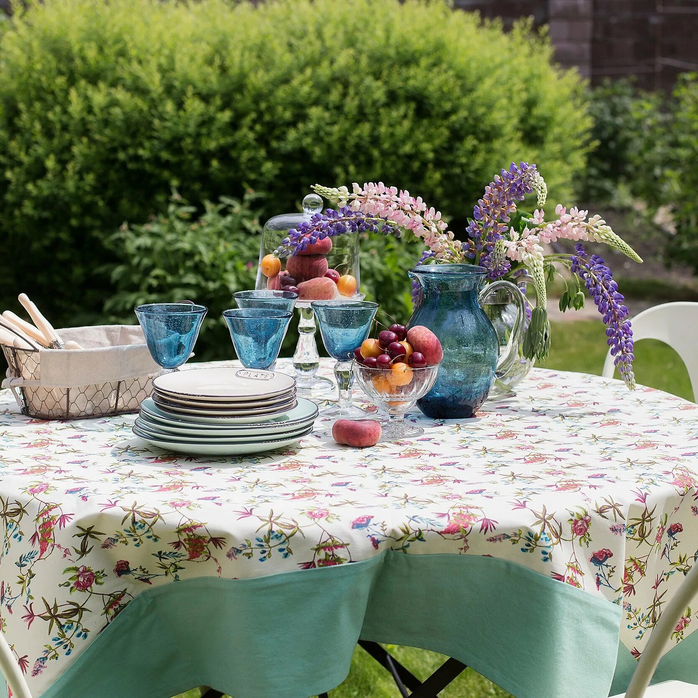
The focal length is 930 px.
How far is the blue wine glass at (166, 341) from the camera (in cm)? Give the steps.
Edge pixels: (135, 311), (207, 311)
Real size ≈ 14.8 cm
Size in the image = 207 − 135 = 72 px
Distance from the camera = focal length × real size / size in the image = 930 × 14.8 / 72 = 191.2 cm
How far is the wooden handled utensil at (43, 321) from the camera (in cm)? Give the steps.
Edge pixels: (20, 293), (60, 348)
Real size ≈ 14.5 cm
Size in the image = √((60 − 20)² + (348 − 293)²) = 68 px
Distance from the camera = focal length × real size / size in the image = 930 × 14.5 / 68 = 198.3 cm
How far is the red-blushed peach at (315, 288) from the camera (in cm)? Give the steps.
Edge pixels: (297, 289), (337, 287)
Real size ≈ 9.2 cm
Size in the image = √((337 − 297)² + (289 − 287)²) = 40 px
Distance from the camera = focal length × real size / size in the image = 930 × 9.2 / 40 = 213.9 cm
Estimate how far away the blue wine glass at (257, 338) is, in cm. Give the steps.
Edge pixels: (223, 314), (292, 314)
Real size ≈ 14.6 cm
Size in the image = 292 − 223 = 69 px
Distance from the camera = focal length × real size / size in the image = 930 × 14.6 / 69 = 196.8 cm
